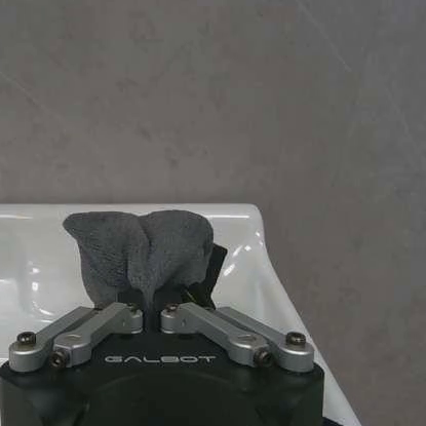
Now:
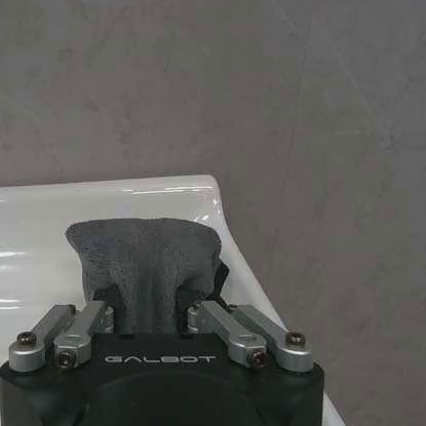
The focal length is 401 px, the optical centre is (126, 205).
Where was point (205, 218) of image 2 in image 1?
[247, 248]
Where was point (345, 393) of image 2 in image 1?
[369, 423]
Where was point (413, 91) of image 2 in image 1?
out of view
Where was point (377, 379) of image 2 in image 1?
[403, 412]
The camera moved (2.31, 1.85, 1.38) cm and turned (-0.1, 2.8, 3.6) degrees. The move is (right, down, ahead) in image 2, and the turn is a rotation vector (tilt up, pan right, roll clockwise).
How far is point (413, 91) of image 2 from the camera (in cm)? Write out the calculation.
In image 1: out of view, so can't triangulate
Depth ≈ 34.0 cm
